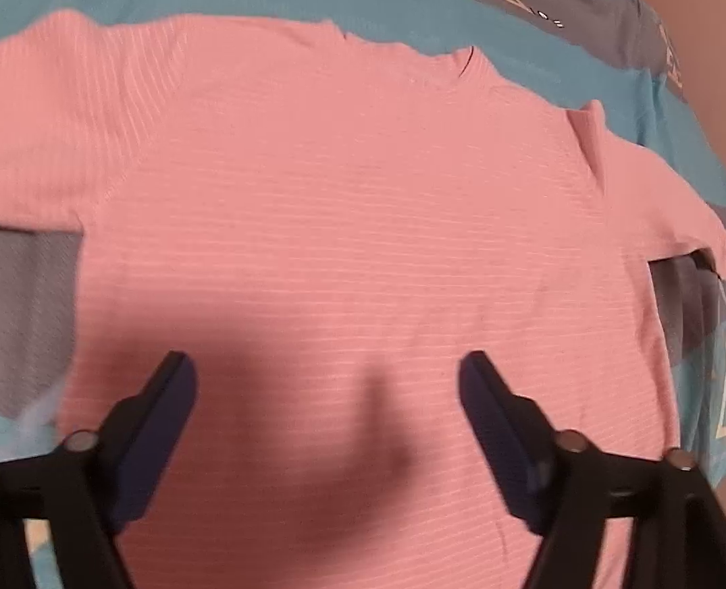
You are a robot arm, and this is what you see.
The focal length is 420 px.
**Please tell me the depth of the pink ribbed sweater at 333,186 as seen from the camera.**
20.4 cm

**Of point 294,335 and point 310,149, which sits deeper in the scene?**
point 310,149

**Let me know the depth of point 473,66.**
28.8 cm

**Estimate how far from the lens point 499,579 is.**
16.6 cm

